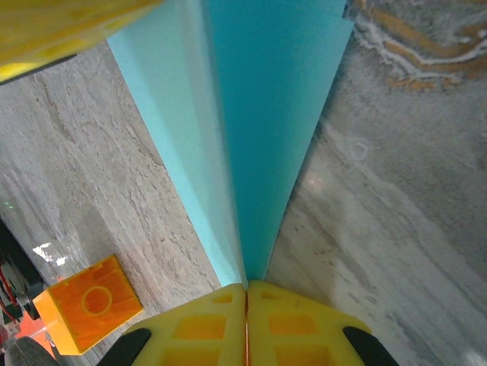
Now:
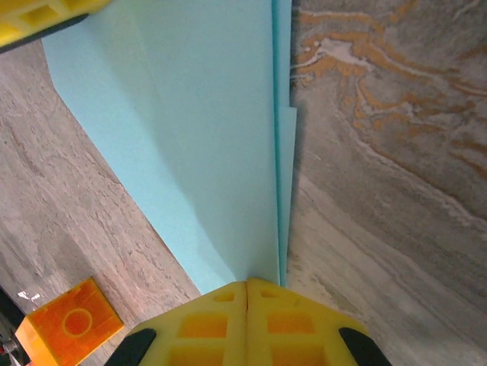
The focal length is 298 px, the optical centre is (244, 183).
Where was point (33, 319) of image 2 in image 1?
[53, 292]
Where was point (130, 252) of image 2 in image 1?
[162, 240]
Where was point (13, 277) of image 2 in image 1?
[31, 236]
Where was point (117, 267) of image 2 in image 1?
[145, 251]
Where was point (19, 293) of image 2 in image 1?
[35, 250]
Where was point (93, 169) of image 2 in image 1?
[133, 145]
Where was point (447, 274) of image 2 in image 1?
out of view
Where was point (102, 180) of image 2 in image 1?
[141, 158]
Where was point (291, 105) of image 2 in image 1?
moved
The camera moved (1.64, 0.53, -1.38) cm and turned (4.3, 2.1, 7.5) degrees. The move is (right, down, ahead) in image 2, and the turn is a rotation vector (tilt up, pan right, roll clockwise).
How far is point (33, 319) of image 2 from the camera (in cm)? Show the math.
Match in image 1: (53, 292)
Lens distortion: small
With the camera's turn undone = (53, 292) rotated by (-4.3, -2.1, -7.5) degrees = (49, 348)
Parallax in y = 348 - 319 = 29 px
Pixels from centre = 348 - 183 = 165 px
Depth = (focal length * move down - pixels from centre * move ahead) / parallax = (298 * 0.53 - 165 * (-1.38)) / 29 = (157.94 - (-227.7)) / 29 = 385.64 / 29 = 13.3 cm
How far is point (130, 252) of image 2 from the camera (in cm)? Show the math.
Match in image 1: (162, 240)
Lens distortion: small
With the camera's turn undone = (162, 240) rotated by (-4.3, -2.1, -7.5) degrees = (158, 276)
Parallax in x = 158 - 130 = 28 px
Pixels from centre = 158 - 244 = -86 px
Depth = (focal length * move right - pixels from centre * move ahead) / parallax = (298 * 1.64 - (-86) * (-1.38)) / 28 = (488.72 - 118.68) / 28 = 370.04 / 28 = 13.2 cm
